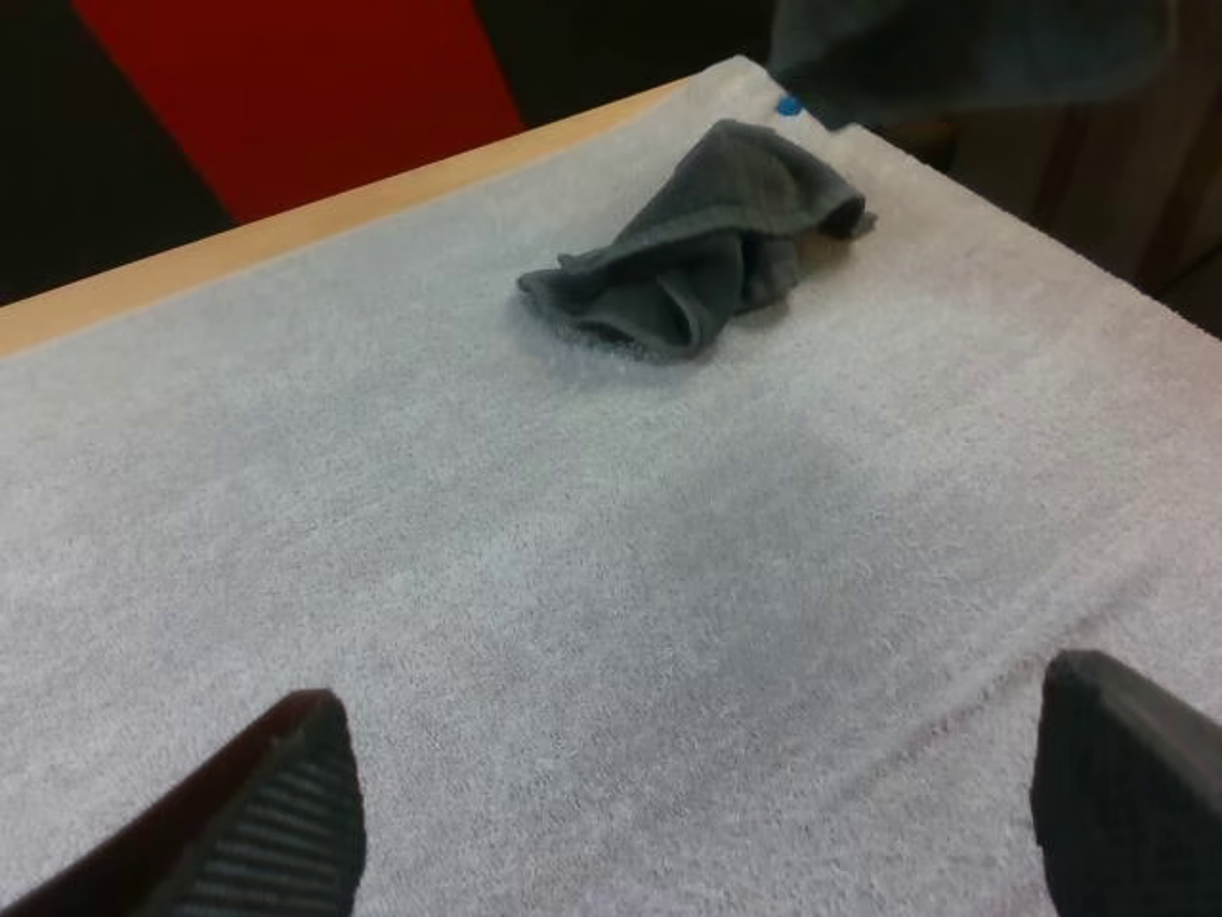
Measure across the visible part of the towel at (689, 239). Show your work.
True size ~ 8.1 cm
Opposite edges: (655, 196), (745, 310)
Size in the image = sqrt((745 - 655)**2 + (310 - 196)**2) = 145 px
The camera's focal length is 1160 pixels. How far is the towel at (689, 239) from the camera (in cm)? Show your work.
Distance = focal length * true size / size in the image = 1160 * 8.1 / 145 = 64.8 cm
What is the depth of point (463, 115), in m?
0.976
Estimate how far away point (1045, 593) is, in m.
0.544
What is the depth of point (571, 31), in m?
1.007
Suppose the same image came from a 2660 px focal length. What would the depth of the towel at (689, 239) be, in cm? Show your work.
Distance = focal length * true size / size in the image = 2660 * 8.1 / 145 = 148.6 cm
